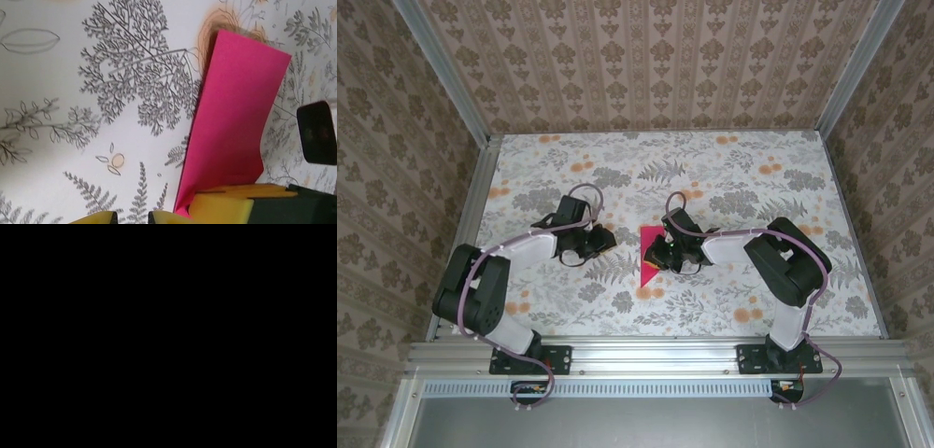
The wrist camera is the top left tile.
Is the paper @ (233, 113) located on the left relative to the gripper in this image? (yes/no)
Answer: No.
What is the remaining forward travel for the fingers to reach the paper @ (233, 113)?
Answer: 0.103 metres.
